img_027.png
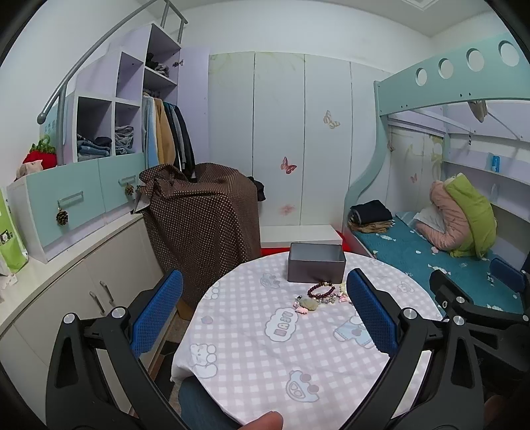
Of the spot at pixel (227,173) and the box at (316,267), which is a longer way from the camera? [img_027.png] The spot at pixel (227,173)
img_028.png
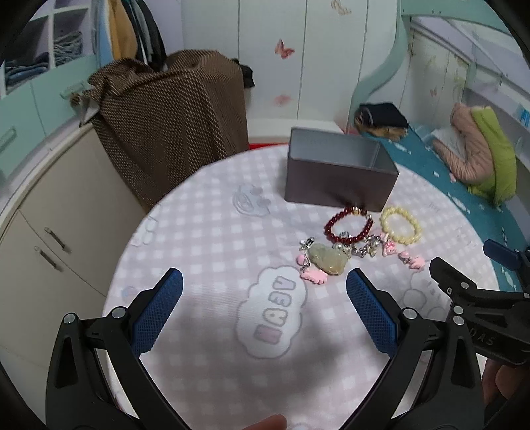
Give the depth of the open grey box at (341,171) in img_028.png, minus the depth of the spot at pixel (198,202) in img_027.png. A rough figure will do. -25in
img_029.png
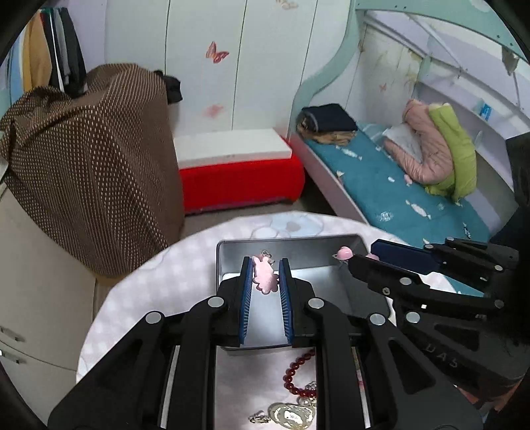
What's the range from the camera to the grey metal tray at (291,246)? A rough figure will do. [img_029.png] ~7in
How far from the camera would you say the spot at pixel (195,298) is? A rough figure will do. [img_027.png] ~40in
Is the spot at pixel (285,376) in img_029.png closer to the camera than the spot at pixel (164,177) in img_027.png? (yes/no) Yes
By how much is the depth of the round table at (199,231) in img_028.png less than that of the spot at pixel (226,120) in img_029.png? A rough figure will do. 35in
